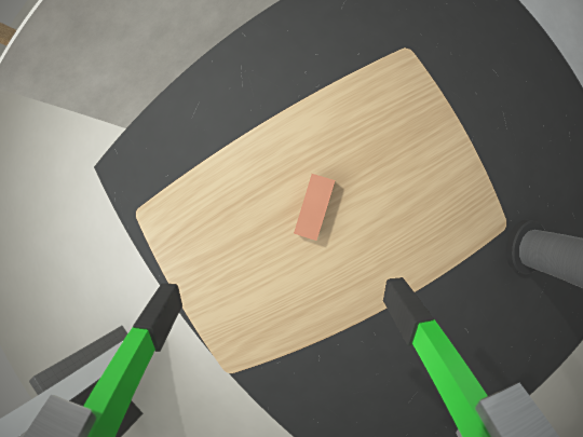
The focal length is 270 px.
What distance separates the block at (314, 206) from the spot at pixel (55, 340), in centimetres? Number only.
270.9

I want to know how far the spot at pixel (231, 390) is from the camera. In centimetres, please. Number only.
139.8

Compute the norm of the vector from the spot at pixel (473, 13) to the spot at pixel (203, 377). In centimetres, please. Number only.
193.6

